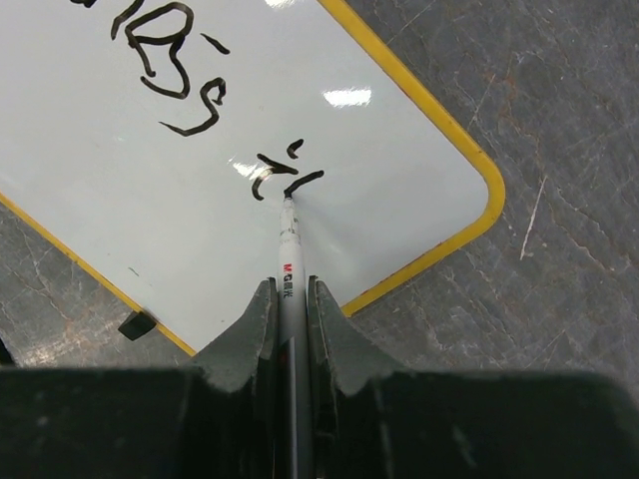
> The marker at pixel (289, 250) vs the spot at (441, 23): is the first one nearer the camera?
Yes
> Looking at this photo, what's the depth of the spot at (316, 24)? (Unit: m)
Estimated at 0.148 meters.
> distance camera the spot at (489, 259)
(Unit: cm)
Depth: 34.4 centimeters.
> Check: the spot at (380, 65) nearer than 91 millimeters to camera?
No
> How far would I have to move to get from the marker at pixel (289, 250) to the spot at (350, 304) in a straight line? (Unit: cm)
approx 6.5 centimeters
